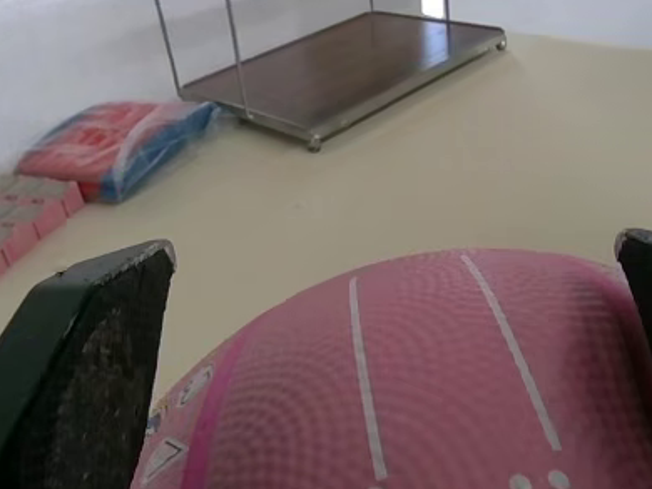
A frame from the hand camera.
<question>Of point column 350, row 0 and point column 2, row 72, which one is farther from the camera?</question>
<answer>point column 350, row 0</answer>
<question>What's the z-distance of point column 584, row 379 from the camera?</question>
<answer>about 3.5 inches</answer>
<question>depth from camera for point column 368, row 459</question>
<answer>about 3.2 inches</answer>
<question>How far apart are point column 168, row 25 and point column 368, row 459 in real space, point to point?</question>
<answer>about 25.9 inches</answer>
